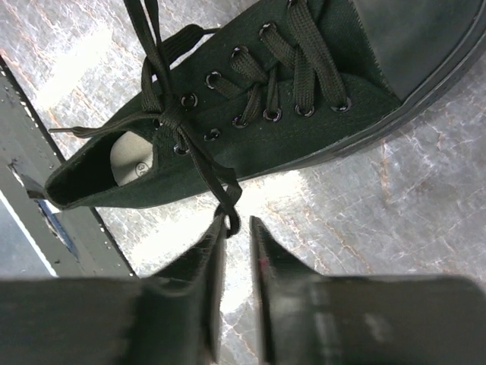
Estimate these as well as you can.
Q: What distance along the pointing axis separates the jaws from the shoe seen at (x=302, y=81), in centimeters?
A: 3.7 cm
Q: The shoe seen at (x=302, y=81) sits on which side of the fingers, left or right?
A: Right
